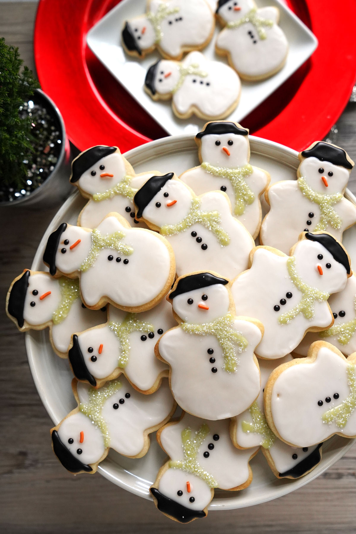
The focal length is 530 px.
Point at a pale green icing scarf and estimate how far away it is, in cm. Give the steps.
Location: (98, 405)
Opposite edges: (104, 445), (106, 382)
Span in the image = √((106 − 104)² + (445 − 382)²) = 63 px
True span ≈ 4.3 cm
Depth = focal length × true span / span in the image = 530 × 4.3 / 63 = 36.2 cm
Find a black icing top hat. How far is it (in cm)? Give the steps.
Location: (196, 283)
Opposite edges: (170, 293), (227, 280)
Span in the image = √((227 − 170)² + (293 − 280)²) = 58 px
True span ≈ 3.7 cm
Depth = focal length × true span / span in the image = 530 × 3.7 / 58 = 33.8 cm
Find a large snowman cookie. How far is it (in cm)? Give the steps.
Location: (211, 349)
Opposite edges: (197, 273), (222, 418)
Span in the image = √((222 − 197)² + (418 − 273)²) = 147 px
True span ≈ 9.3 cm
Depth = focal length × true span / span in the image = 530 × 9.3 / 147 = 33.5 cm
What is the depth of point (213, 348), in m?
0.33
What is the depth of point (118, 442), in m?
0.36
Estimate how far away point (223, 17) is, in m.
0.44
